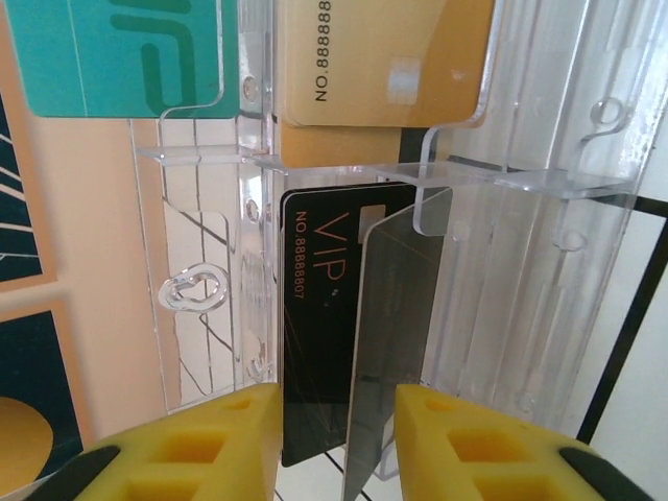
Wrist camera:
If crop_x is updated from the teal card at (115, 52)'s center x to the black card at (318, 313)'s center x, does the crop move toward the left or right? right
Which direction should a lid resting on the teal card at (115, 52) be shifted in the image to cover the black card at (318, 313) instead, left or right? right
If the items were listed from top to bottom as they appear in the image, would the black card at (318, 313) come before the teal card at (115, 52)? no
